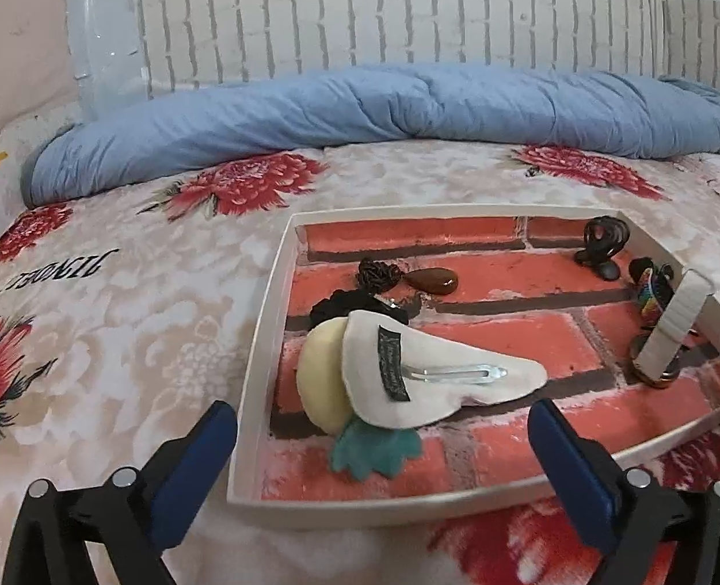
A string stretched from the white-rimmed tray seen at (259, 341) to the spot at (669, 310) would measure 23.5cm.
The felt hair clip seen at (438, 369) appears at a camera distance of 16.5cm.
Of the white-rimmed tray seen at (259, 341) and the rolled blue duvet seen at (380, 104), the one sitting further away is the rolled blue duvet.
